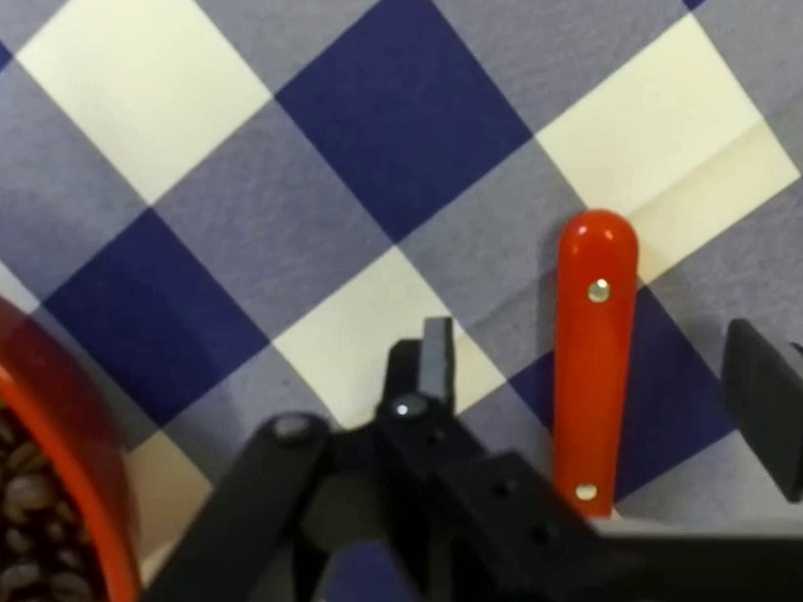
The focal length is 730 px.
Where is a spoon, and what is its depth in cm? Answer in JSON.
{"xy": [599, 250], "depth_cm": 16.2}
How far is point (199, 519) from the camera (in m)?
0.093
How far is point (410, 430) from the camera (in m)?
0.115
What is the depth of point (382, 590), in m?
0.211
